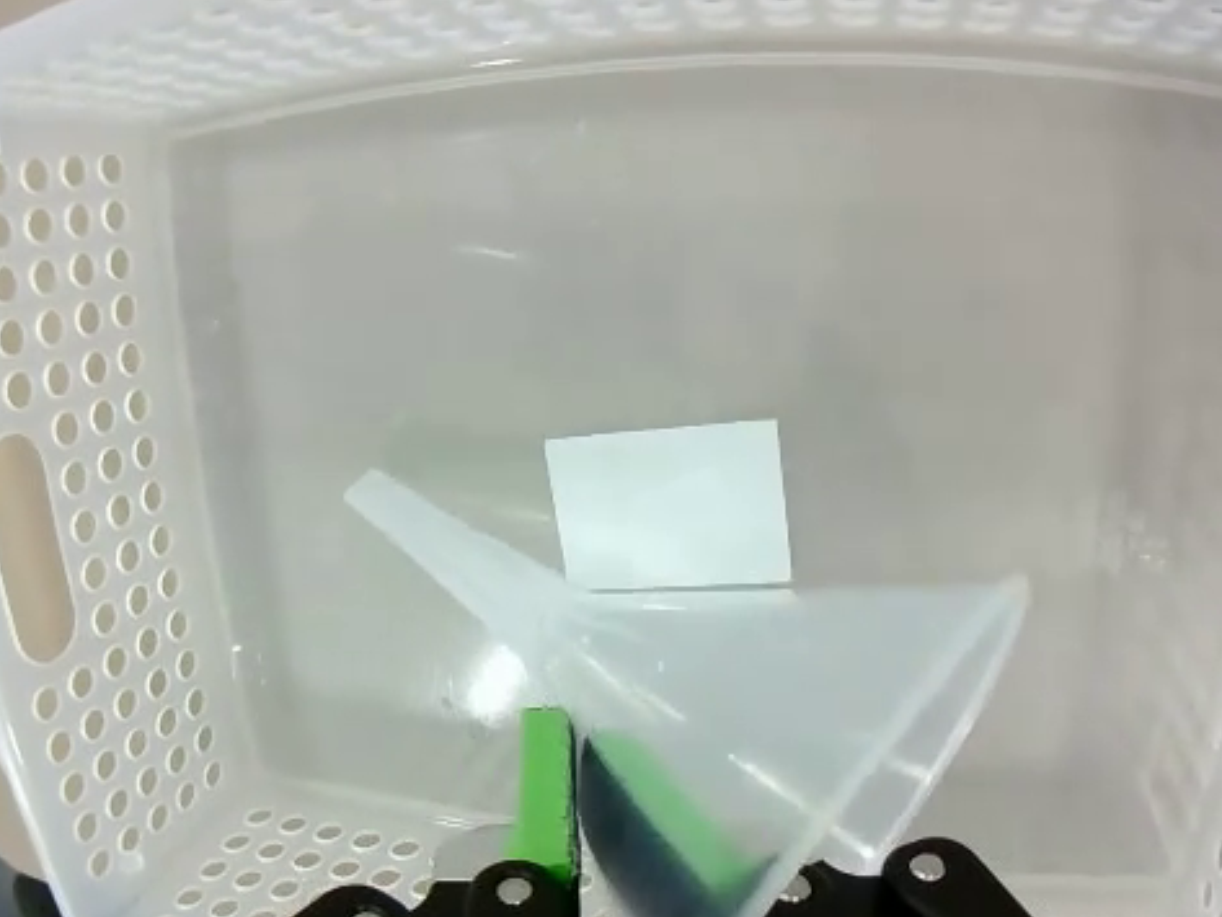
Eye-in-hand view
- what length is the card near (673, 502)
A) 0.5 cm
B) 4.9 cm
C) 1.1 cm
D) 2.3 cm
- B
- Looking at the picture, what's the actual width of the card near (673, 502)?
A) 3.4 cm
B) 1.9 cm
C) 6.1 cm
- A
